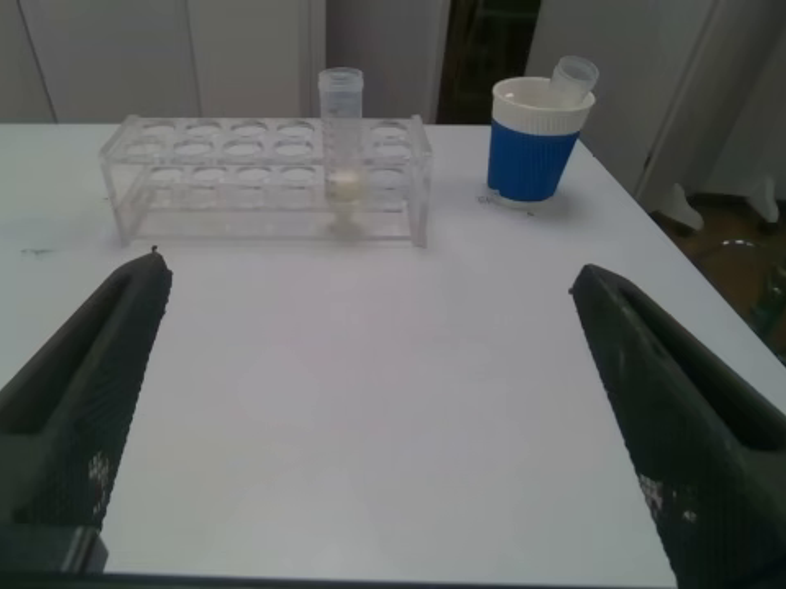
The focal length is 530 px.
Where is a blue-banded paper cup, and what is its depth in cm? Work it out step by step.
Position in the image: (536, 125)
Edges: (536, 201), (544, 79)
Span in the image = √((544 - 536)² + (201 - 79)²) = 122 px
Physical span ≈ 10.2 cm
Distance from the camera = focal length × physical span / span in the image = 530 × 10.2 / 122 = 44.3 cm
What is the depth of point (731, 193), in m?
1.79
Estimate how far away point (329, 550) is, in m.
0.23
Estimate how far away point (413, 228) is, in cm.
41.3
